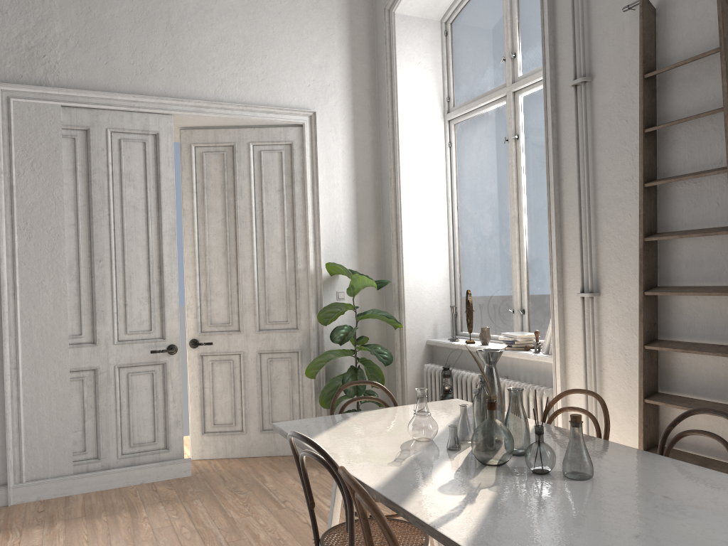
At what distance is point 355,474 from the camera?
2.27m

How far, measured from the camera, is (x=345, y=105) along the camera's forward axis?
5.54m

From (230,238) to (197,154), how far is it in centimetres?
76

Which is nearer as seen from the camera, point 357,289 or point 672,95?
point 672,95

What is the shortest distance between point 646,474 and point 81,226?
4.08 m

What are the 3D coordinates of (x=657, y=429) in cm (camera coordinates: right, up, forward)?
(143, -73, 306)

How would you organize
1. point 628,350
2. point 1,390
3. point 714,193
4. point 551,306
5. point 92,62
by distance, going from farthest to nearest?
point 92,62
point 1,390
point 551,306
point 628,350
point 714,193

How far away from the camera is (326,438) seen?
2.80m

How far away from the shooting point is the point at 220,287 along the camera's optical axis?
5367 mm

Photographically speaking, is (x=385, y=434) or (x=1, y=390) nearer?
(x=385, y=434)

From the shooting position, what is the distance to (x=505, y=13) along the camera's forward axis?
474 centimetres

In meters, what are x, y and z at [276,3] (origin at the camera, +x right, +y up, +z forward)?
(-0.73, 2.30, 5.28)

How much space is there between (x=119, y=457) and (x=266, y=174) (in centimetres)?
253

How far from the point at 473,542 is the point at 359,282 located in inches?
136

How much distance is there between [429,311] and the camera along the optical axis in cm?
544

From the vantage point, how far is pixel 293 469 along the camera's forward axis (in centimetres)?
497

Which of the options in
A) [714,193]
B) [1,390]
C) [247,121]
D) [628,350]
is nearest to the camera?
[714,193]

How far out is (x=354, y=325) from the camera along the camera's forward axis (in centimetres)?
554

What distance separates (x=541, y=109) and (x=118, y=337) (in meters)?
3.53

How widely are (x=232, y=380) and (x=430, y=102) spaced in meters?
2.94

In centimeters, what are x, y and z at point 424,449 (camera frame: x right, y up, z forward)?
(24, -70, 256)

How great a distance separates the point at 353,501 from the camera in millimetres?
2055

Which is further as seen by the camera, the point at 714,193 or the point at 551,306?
the point at 551,306
